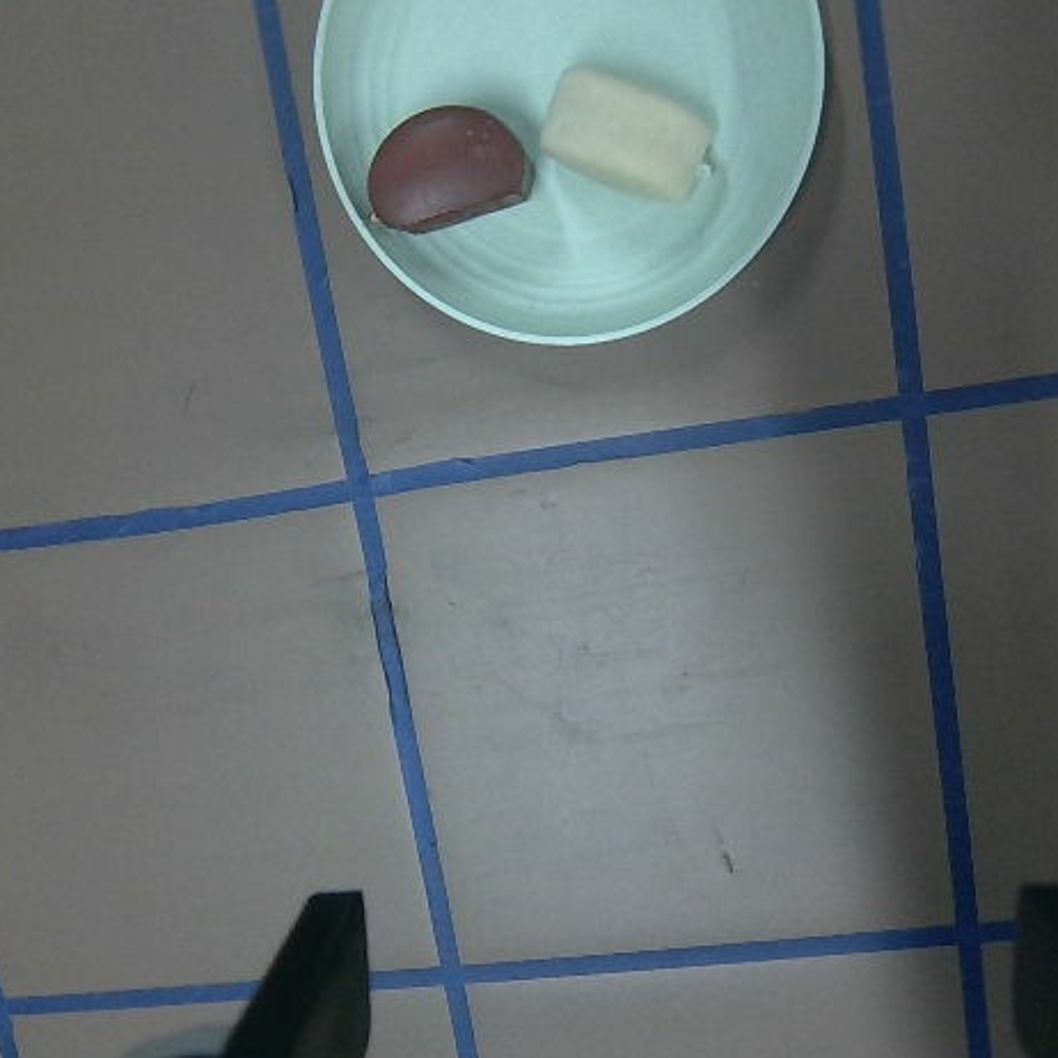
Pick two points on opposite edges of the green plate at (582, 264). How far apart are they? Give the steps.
Physical size ≈ 18.9 cm
Edges: (328, 162), (807, 162)
Apparent size = 807 - 328 = 479 px
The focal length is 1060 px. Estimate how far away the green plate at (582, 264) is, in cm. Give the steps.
Depth = focal length × physical size / apparent size = 1060 × 18.9 / 479 = 41.8 cm
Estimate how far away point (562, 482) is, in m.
0.46
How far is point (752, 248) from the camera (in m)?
0.41
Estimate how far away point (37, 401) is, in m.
0.48
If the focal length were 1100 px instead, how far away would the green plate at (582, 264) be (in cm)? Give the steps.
Depth = focal length × physical size / apparent size = 1100 × 18.9 / 479 = 43.4 cm
